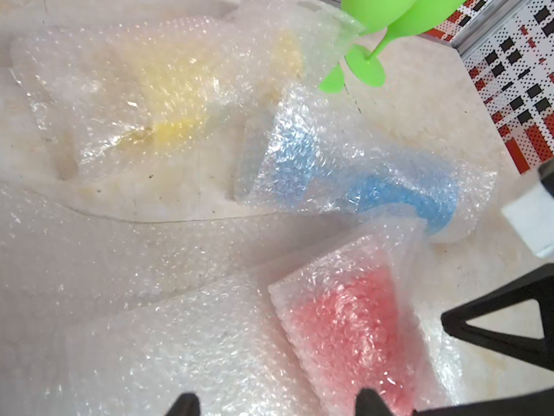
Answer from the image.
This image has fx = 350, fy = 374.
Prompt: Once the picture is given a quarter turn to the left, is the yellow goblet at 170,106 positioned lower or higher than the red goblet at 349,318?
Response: lower

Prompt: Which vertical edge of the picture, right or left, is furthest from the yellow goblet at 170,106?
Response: right

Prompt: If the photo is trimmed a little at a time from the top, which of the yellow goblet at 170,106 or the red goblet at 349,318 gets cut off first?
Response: the yellow goblet

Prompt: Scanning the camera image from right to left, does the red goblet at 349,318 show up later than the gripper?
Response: no

